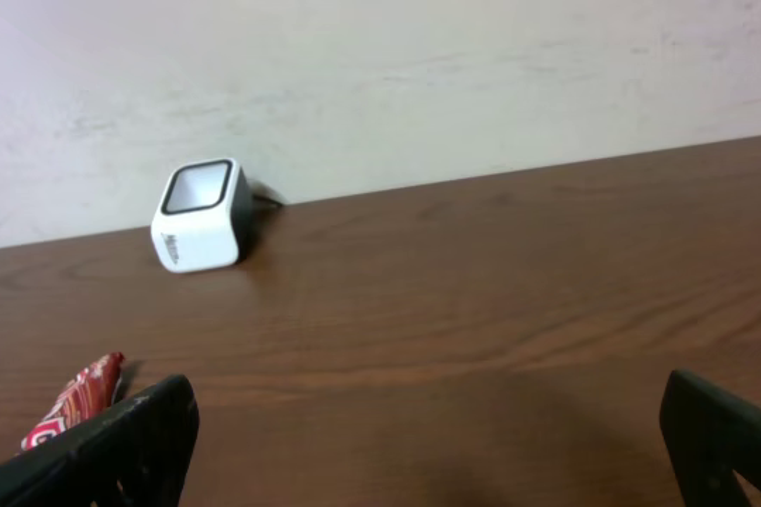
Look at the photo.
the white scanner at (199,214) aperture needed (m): 0.11
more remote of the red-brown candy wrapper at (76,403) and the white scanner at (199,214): white scanner
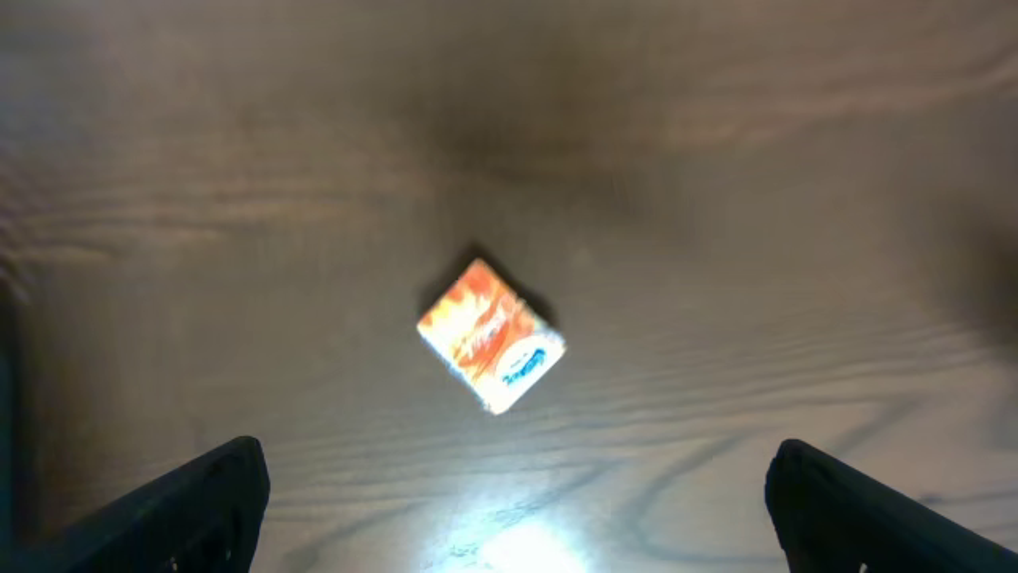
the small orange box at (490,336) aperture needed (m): 0.07
